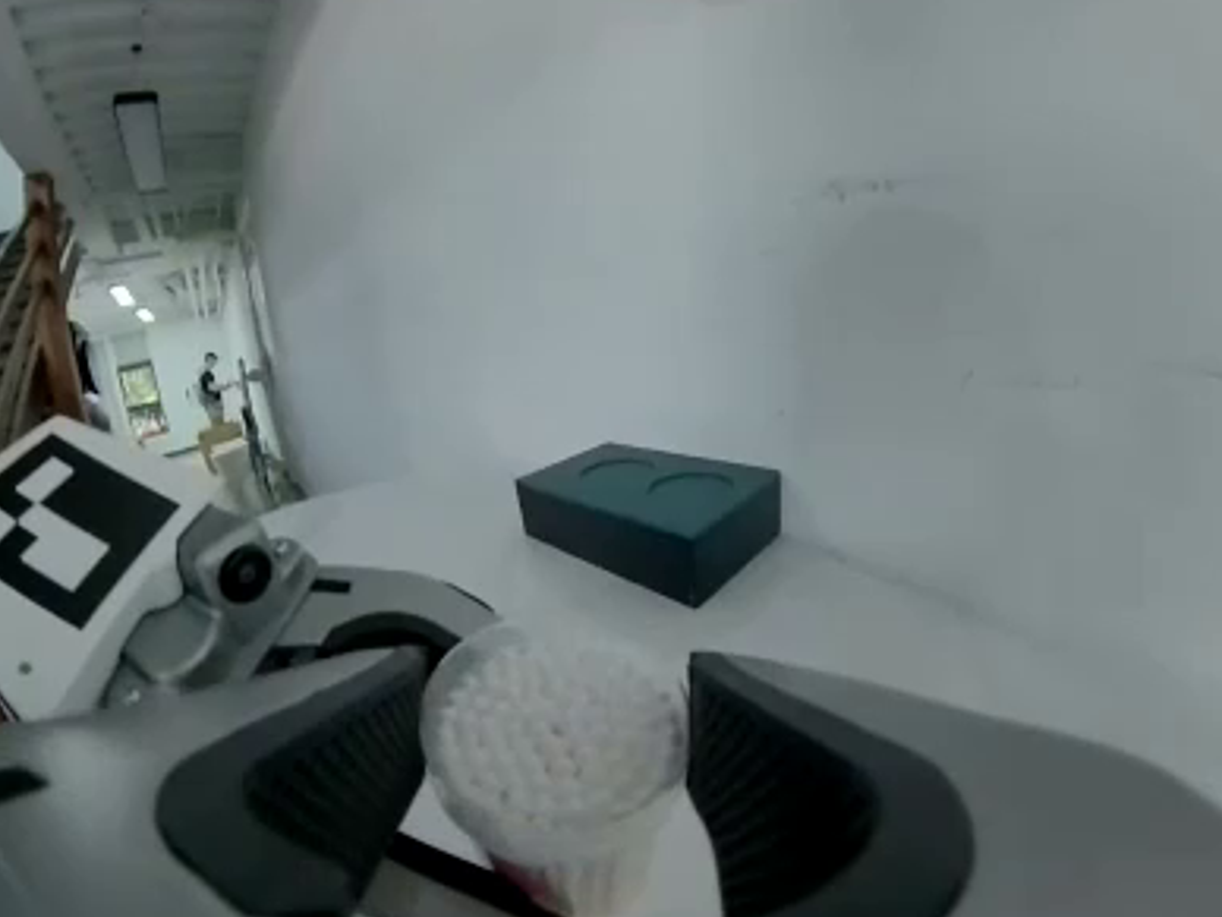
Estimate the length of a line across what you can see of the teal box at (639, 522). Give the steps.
Real size: about 26.1 cm
Opposite edges: (517, 503), (769, 543)
Apparent size = sqrt((769 - 517)^2 + (543 - 503)^2) = 255 px
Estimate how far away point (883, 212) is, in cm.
30.2
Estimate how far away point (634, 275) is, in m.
0.51
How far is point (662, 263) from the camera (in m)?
0.47
